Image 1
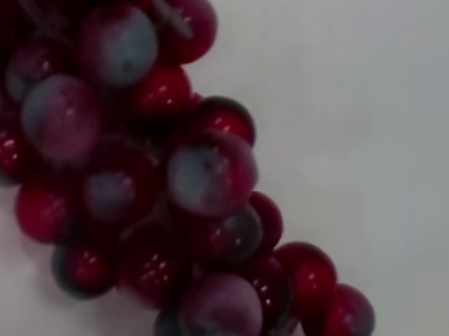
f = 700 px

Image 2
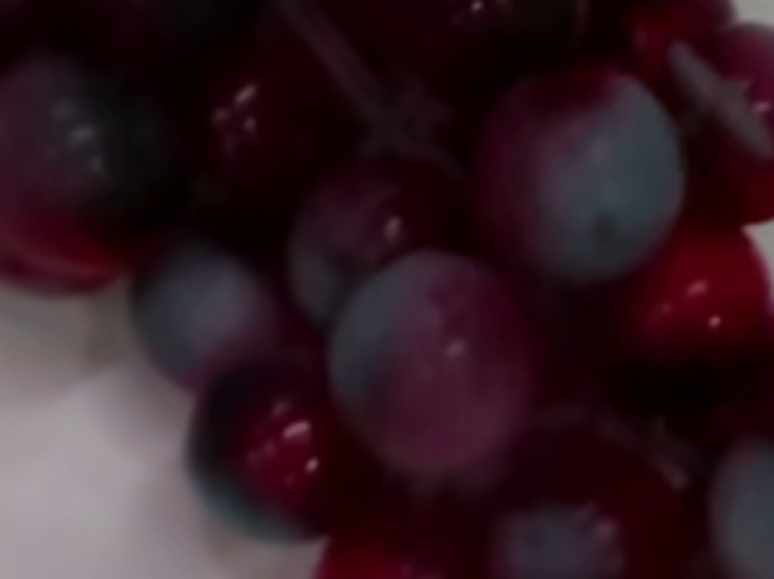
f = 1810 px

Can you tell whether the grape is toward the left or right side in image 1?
left
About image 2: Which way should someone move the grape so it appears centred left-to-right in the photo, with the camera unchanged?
left
